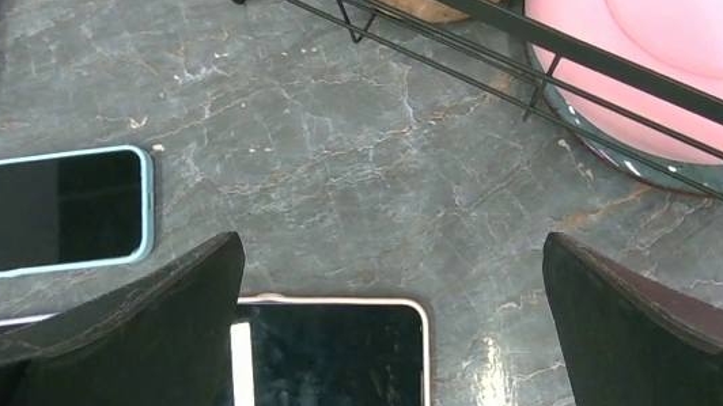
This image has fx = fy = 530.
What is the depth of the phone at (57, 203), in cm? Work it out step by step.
Physical span: about 7.6 cm
Opposite edges: (52, 155), (65, 269)
Apparent span = sqrt((65 - 52)^2 + (269 - 155)^2) = 115 px
Distance from the camera = focal length * physical span / apparent span = 530 * 7.6 / 115 = 35.0 cm
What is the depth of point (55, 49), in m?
0.38
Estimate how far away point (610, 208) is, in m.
0.33
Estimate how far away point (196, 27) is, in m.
0.37
